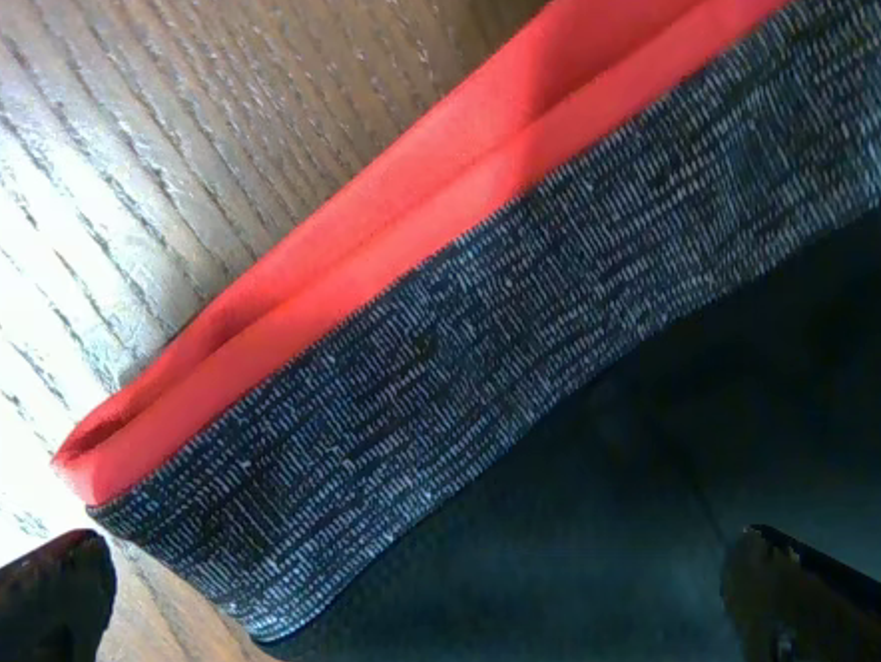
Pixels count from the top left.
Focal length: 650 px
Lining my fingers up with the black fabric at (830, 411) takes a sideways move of 8.8 cm to the right.
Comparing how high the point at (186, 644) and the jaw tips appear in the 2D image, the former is lower.
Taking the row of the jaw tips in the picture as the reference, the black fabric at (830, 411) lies above it.
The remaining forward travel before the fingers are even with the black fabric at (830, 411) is 4.6 cm.
